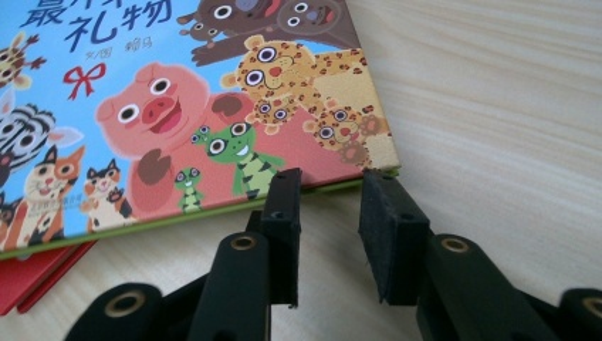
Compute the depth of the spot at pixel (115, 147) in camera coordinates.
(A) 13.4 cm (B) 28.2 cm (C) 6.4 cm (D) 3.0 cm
(A) 13.4 cm
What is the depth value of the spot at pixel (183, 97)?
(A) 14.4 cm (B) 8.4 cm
(A) 14.4 cm
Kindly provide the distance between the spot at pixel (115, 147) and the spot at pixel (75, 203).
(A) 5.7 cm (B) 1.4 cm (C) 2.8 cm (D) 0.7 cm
(C) 2.8 cm
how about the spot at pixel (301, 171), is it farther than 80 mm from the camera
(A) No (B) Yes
(B) Yes
